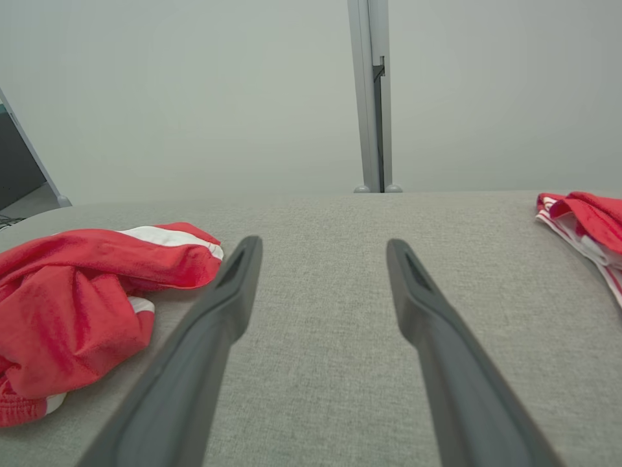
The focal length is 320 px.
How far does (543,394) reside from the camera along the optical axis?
0.162 m

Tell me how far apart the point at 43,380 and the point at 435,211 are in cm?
35.5

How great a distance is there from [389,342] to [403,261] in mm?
131

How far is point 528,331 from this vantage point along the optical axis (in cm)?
19.4

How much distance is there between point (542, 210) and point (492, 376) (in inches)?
12.30

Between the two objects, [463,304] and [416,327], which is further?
[463,304]

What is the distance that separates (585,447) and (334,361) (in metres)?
0.133

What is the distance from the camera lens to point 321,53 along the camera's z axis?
1.992 ft

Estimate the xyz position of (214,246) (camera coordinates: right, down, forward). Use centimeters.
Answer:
(-8.9, 1.2, 29.9)

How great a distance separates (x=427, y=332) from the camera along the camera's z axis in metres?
0.073

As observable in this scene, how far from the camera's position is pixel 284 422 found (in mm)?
176

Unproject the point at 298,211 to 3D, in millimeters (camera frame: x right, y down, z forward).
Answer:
(-15, -29, 400)

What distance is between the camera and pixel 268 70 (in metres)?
0.657

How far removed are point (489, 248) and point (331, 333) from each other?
166mm

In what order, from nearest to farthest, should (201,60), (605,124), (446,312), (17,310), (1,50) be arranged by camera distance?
(446,312)
(17,310)
(605,124)
(201,60)
(1,50)

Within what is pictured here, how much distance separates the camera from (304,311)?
24.0cm

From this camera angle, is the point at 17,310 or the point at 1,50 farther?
the point at 1,50

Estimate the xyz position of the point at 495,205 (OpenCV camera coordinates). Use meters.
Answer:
(0.210, -0.032, 0.344)

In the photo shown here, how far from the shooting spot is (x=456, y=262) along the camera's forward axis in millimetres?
262

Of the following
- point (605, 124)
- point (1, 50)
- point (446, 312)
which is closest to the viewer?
point (446, 312)

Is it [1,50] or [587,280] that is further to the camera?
[1,50]

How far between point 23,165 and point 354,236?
2482 millimetres

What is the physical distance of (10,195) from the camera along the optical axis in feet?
6.234
